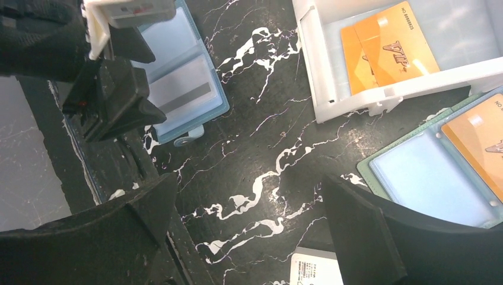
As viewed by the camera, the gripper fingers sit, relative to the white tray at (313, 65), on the left.
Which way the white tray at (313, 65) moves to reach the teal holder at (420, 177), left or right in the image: right.
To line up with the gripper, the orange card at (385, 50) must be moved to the left in this image.
